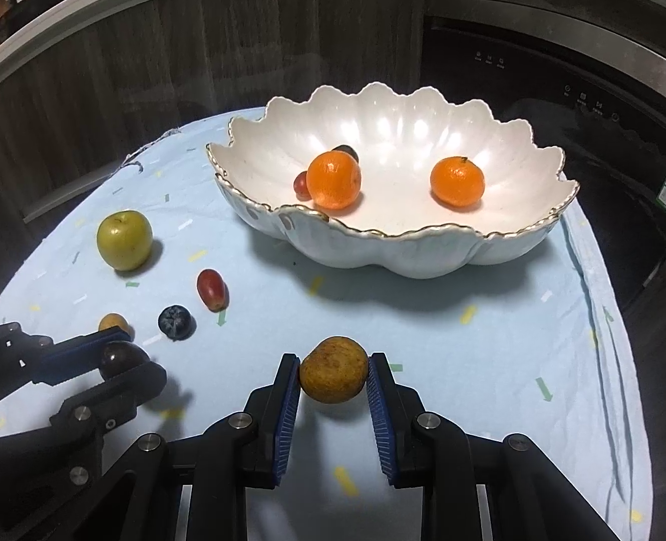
Q1. need distance pixel (496, 268) to pixel (245, 475)
Give it in mm.
A1. The distance is about 195mm.

Q2. Pixel (161, 156) to pixel (435, 294), how far? Give it in mm.
A2. The distance is about 384mm.

Q3. Okay, pixel (161, 156) versus pixel (245, 475): which one's closer to the camera?
A3. Pixel (245, 475) is closer to the camera.

Q4. Of pixel (435, 294) and pixel (261, 439), which is a longer way from the camera?
A4. Pixel (435, 294) is further.

